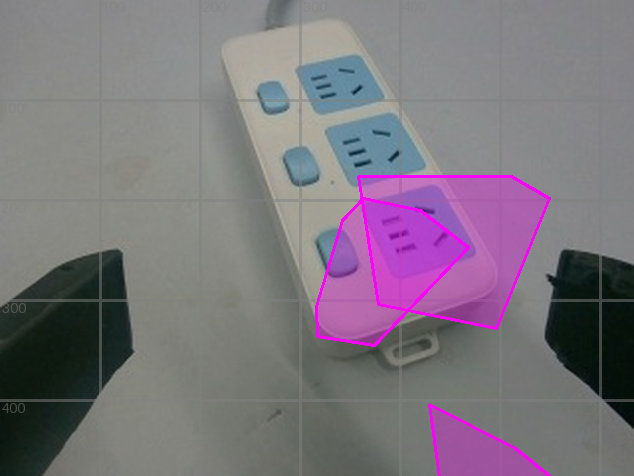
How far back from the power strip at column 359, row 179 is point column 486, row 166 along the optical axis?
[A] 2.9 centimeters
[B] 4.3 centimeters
B
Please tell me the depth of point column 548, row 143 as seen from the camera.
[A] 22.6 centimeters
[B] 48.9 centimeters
A
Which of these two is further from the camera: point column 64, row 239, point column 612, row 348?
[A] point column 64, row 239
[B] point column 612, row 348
A
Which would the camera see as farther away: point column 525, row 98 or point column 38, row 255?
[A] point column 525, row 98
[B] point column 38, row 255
A
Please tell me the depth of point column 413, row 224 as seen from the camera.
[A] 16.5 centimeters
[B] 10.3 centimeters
A
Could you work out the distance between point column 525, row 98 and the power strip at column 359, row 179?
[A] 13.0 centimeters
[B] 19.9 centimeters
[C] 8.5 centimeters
A
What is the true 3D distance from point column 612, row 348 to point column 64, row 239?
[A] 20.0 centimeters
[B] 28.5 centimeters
A
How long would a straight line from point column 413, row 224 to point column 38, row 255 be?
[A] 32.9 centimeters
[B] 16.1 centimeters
B
